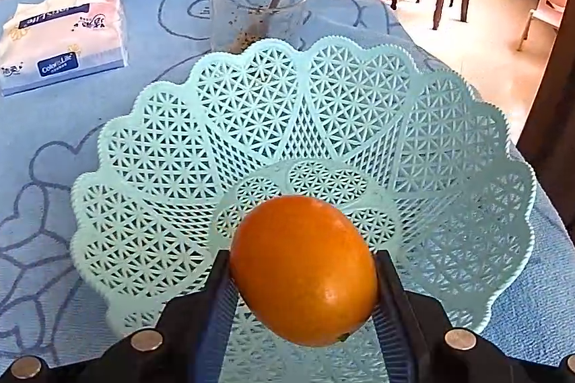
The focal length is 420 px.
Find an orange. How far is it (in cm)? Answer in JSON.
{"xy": [302, 266], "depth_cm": 9.9}
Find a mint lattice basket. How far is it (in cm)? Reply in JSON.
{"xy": [339, 123], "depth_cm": 25.9}
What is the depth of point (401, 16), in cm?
256.6
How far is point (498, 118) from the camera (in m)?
0.19
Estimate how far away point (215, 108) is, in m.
0.26
